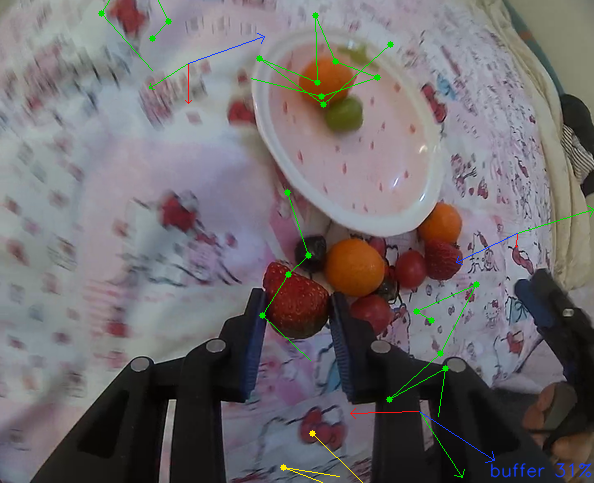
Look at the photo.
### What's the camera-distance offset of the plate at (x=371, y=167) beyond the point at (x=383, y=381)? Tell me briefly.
About 14.9 centimetres further away.

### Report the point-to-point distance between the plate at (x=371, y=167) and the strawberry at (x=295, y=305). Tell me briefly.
Around 15.5 centimetres.

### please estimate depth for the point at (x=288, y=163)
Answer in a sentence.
The camera is 15.6 centimetres from the point at (x=288, y=163).

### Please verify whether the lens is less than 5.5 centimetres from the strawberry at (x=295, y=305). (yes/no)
No.

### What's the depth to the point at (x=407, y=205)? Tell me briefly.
Looks like 21.2 centimetres.

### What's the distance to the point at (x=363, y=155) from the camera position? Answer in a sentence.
I'd say 21.2 centimetres.

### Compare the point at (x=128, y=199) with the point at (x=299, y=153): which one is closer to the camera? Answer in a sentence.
The point at (x=128, y=199) sits closer.

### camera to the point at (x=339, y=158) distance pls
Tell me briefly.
Roughly 20.1 centimetres from the viewpoint.

